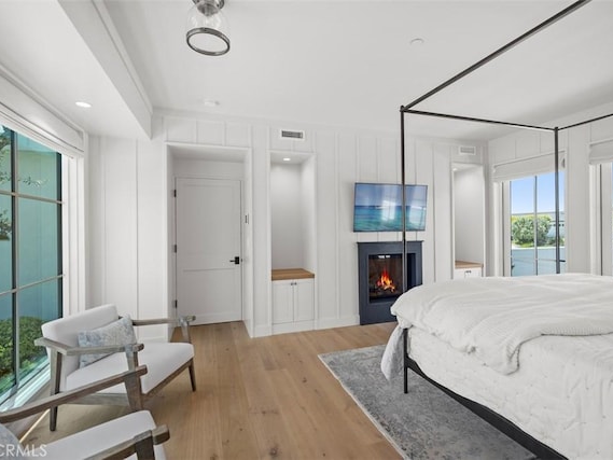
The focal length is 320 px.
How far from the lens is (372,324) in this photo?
4262mm

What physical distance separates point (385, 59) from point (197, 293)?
12.0ft

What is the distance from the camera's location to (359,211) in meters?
4.20

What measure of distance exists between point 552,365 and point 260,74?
2823mm

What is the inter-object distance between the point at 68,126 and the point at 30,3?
181 centimetres

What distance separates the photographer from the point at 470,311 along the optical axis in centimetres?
183

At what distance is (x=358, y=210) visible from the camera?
4194 millimetres

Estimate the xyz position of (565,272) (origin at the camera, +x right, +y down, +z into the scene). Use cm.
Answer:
(318, 51, 382)

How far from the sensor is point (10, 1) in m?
1.37

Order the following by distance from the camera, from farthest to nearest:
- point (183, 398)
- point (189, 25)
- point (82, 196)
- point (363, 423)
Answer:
point (82, 196) → point (183, 398) → point (363, 423) → point (189, 25)

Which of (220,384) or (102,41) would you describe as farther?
(220,384)

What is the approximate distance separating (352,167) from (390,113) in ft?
2.73

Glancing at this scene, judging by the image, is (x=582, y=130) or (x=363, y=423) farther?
(x=582, y=130)

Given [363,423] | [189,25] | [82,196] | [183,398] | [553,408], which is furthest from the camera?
[82,196]

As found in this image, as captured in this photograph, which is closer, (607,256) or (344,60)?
(344,60)

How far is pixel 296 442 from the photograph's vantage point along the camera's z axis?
1975mm

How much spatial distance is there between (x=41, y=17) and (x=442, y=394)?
328 cm

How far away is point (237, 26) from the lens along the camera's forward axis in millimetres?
2121

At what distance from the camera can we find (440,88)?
7.24 feet

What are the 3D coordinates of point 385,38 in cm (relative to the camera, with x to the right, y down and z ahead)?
(56, -135, 223)

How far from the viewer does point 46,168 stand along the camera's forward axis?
288 centimetres

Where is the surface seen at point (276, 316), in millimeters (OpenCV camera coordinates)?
(-368, 1070, 3982)

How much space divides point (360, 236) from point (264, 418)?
8.51ft
